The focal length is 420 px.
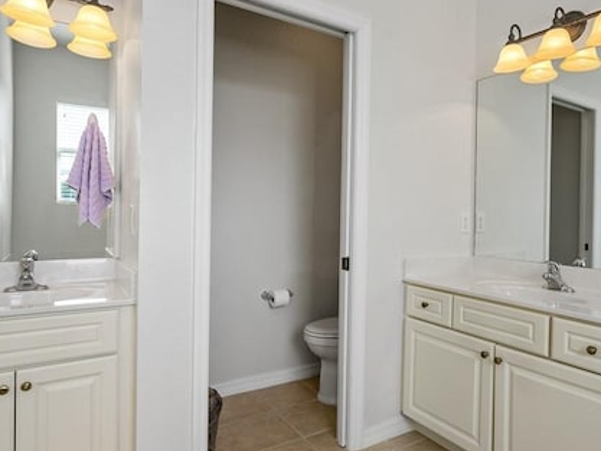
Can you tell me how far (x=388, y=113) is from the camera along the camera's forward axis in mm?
2174

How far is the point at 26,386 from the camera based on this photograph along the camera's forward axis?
1537mm

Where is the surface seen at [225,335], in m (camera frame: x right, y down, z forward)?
(-0.48, 0.72, 2.88)

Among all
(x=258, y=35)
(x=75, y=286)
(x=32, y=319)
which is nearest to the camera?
(x=32, y=319)

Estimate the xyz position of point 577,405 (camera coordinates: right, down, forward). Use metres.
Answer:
(1.02, 0.66, 1.50)

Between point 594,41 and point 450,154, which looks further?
point 450,154

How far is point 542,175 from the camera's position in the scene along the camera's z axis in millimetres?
2196

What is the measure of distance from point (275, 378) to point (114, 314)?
1663 millimetres

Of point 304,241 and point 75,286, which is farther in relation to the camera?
point 304,241

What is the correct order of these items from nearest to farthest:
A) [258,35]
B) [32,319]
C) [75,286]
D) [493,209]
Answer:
[32,319], [75,286], [493,209], [258,35]

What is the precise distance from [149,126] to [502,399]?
5.97 ft

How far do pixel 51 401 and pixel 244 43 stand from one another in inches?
90.3

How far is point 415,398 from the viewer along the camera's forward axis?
2.22 meters

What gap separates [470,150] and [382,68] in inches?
30.3

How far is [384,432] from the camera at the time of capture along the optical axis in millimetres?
2246

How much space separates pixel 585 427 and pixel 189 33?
6.85 ft

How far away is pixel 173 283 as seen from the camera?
1712 mm

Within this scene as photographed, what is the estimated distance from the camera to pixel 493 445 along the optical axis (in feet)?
5.95

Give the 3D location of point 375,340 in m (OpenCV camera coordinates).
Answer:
(0.40, 0.60, 2.21)

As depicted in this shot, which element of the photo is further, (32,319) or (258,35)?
(258,35)

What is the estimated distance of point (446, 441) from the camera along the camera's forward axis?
83.9 inches

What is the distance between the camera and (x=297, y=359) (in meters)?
3.14

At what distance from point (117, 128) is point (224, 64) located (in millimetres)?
1005
